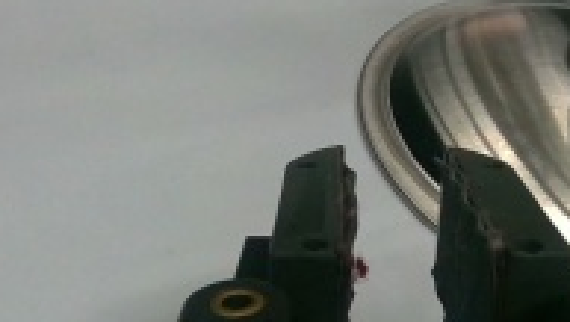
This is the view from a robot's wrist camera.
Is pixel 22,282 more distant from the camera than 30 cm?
no
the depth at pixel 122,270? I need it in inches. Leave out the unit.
5.8
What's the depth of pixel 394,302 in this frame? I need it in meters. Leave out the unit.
0.143
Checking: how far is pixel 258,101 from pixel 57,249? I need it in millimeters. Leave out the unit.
72
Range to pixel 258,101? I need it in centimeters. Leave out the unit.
19.2
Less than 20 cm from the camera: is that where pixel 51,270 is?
yes
